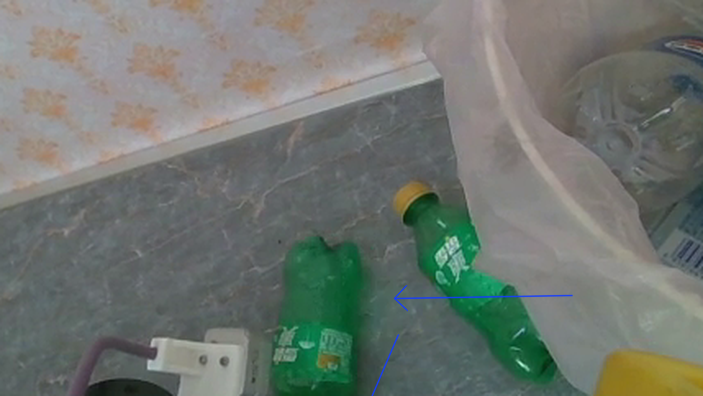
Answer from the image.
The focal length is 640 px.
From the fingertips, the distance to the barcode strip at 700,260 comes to 24.7 centimetres.
